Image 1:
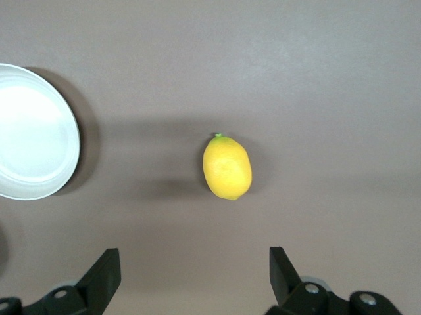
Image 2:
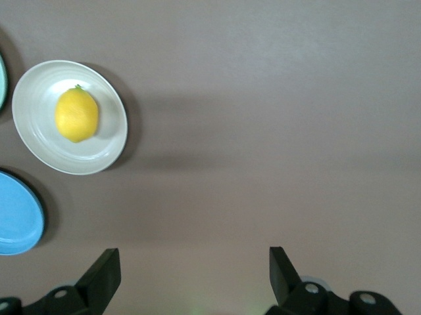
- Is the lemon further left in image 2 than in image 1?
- Yes.
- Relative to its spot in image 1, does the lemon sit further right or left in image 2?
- Left.
